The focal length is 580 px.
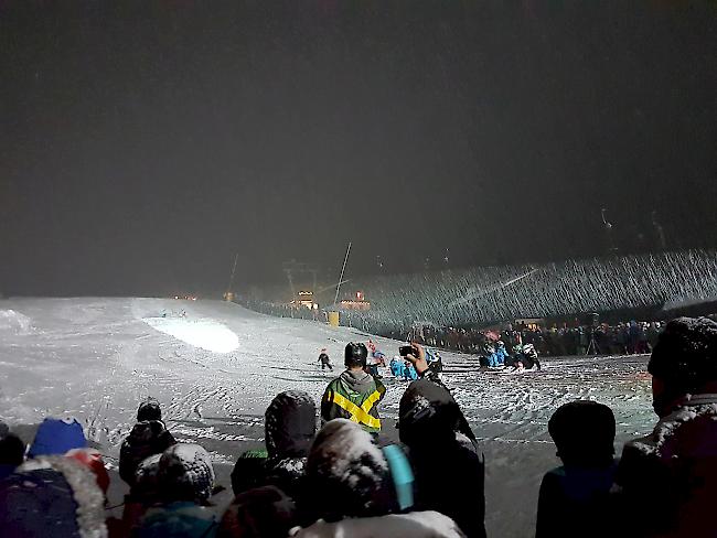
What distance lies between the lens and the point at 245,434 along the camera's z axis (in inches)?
400

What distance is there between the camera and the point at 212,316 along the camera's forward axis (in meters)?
34.9

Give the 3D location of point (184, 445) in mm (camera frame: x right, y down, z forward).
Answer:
(-867, 883, 2891)

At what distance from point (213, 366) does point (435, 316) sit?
100ft

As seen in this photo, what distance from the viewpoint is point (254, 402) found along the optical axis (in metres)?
14.5

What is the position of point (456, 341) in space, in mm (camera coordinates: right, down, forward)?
(5349, 3959, 31750)

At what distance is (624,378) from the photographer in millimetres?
15734

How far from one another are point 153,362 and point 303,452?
65.8ft

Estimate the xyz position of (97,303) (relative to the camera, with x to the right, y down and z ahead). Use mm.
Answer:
(-15940, 2123, 35406)

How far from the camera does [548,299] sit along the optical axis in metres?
50.5

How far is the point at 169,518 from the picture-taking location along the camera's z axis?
2.39m

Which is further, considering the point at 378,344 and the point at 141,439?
the point at 378,344

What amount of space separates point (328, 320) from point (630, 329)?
18.4 metres

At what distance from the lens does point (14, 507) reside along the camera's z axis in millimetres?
2248

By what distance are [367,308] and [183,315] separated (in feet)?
118

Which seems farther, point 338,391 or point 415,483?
point 338,391

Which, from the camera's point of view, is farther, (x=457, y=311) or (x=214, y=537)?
(x=457, y=311)

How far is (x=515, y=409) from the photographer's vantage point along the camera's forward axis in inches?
450

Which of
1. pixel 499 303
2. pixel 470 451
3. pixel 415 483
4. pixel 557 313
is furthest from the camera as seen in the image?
pixel 499 303

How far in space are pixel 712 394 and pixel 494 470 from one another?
5099 millimetres

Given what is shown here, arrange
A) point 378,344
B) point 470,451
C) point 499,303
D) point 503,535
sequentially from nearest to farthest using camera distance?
point 470,451 < point 503,535 < point 378,344 < point 499,303

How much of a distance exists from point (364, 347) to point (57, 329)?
24998 mm

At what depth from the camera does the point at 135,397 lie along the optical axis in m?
15.5
